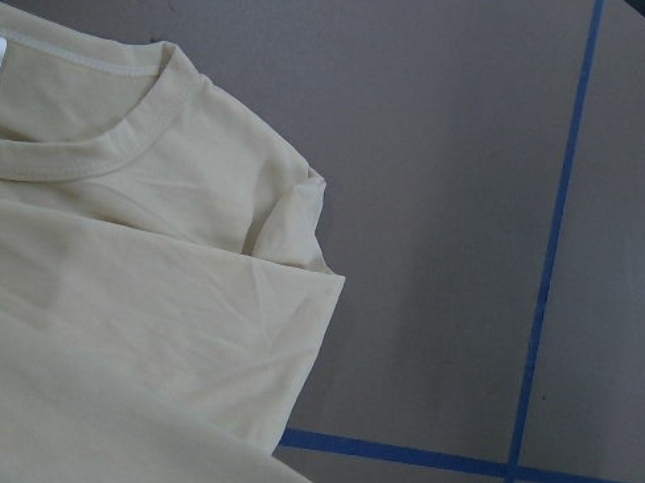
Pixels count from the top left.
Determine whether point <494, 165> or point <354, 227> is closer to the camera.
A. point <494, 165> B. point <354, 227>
B.
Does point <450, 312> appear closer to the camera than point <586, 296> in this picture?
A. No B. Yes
B.
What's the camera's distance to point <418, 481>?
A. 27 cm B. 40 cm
B.
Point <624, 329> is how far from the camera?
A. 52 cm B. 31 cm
A.
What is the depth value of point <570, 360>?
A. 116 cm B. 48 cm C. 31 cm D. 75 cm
B.
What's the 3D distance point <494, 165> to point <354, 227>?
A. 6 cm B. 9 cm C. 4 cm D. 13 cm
D.
